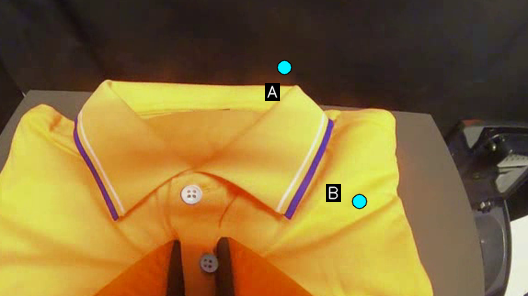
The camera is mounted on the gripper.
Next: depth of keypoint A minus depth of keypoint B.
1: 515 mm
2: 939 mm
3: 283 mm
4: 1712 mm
1: 515 mm
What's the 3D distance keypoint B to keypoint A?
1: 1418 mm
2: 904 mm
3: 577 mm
3: 577 mm
